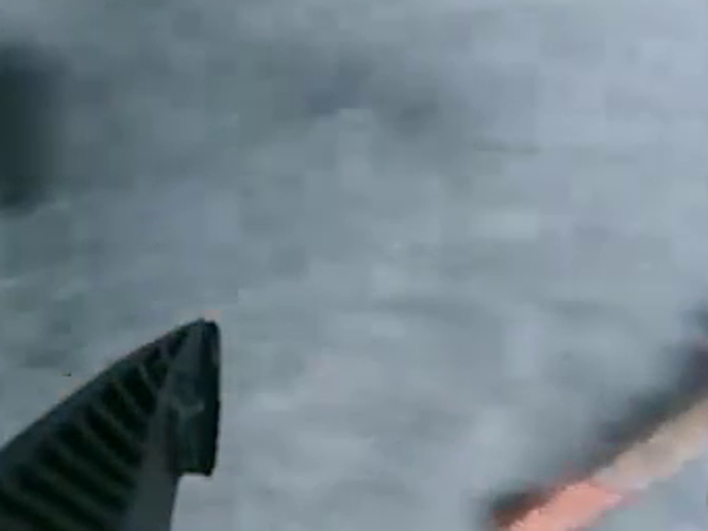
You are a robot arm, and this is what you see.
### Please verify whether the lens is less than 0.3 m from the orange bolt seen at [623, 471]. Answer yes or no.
yes

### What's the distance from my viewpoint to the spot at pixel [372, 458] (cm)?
about 21.1 cm

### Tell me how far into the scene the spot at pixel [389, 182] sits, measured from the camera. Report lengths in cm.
about 22.0 cm

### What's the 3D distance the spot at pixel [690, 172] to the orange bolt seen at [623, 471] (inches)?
about 2.7 in

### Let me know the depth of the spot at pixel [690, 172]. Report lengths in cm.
about 22.1 cm

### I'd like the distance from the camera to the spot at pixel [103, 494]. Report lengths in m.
about 0.096 m

